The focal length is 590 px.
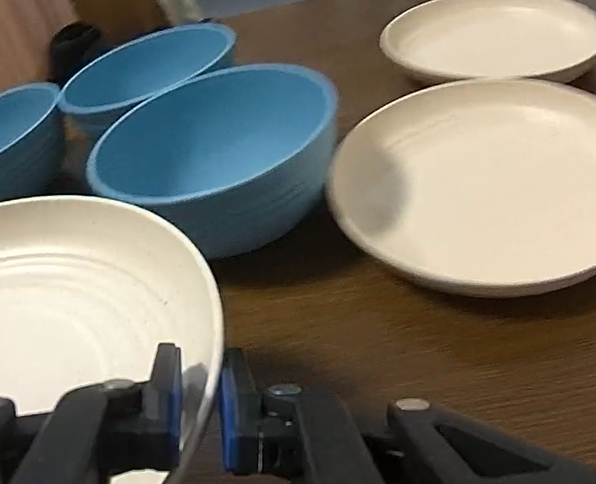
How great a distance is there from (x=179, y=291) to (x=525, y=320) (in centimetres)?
18.1

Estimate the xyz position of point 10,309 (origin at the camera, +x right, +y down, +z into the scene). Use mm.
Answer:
(-103, 25, 195)

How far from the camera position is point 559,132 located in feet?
1.199

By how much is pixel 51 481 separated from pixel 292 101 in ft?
1.106

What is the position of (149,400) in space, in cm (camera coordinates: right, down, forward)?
(-2.7, 2.9, 10.3)

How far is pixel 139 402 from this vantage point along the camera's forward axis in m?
0.102

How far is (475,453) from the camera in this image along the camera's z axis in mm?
80

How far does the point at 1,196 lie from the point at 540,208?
1.253 feet

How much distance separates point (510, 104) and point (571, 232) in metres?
0.126

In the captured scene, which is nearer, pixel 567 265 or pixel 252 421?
pixel 252 421

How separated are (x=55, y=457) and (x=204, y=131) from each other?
35.3 centimetres

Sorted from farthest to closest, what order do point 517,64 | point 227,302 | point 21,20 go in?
point 21,20
point 517,64
point 227,302

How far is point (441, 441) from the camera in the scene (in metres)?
0.080

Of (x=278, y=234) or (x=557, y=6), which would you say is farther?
(x=557, y=6)

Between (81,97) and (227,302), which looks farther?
(81,97)

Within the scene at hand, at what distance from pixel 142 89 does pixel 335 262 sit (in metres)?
0.281

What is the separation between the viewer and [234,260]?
1.170 feet

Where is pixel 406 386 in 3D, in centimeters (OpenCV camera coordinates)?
(5.1, 6.6, 26.3)

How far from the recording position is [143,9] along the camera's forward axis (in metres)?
0.847

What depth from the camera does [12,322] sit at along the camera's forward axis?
192mm

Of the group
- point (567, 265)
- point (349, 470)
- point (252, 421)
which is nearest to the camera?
point (349, 470)

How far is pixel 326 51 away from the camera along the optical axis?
1.887ft

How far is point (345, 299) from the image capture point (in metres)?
0.313
